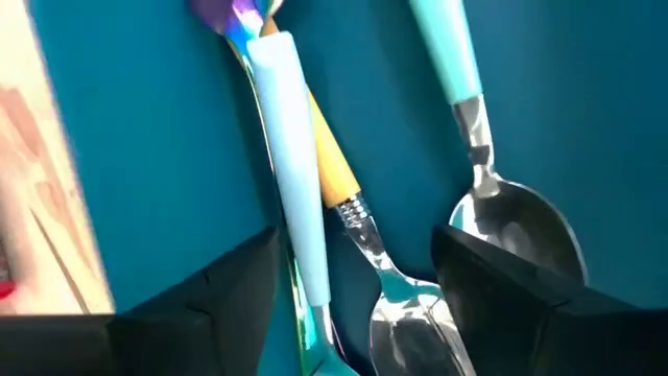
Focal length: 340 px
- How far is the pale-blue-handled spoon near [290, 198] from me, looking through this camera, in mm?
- Looks like 109 millimeters.
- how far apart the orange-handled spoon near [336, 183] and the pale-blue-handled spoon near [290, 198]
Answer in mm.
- It's about 16 millimeters.
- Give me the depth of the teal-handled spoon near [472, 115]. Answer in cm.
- It's roughly 10.6 centimeters from the lens.
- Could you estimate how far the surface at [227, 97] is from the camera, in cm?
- Looks like 12.9 centimeters.
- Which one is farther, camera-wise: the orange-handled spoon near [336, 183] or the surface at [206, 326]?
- The orange-handled spoon near [336, 183], it's more distant.
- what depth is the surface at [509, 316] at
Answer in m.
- Its depth is about 0.075 meters.
